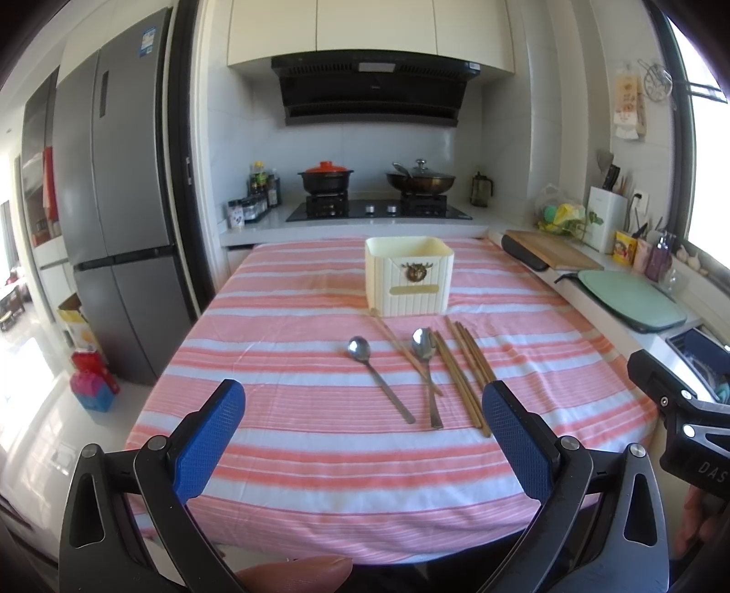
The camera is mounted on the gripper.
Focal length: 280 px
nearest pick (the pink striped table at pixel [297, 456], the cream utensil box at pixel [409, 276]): The pink striped table.
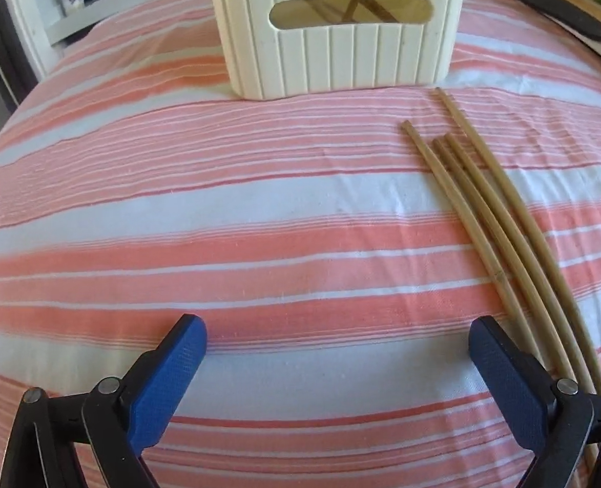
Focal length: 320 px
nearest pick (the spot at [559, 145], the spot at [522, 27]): The spot at [559, 145].
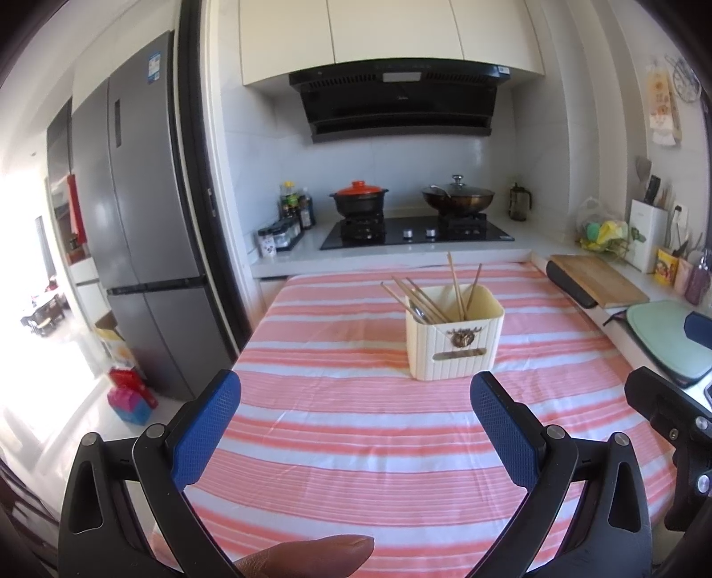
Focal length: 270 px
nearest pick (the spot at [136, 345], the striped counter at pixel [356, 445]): The striped counter at pixel [356, 445].
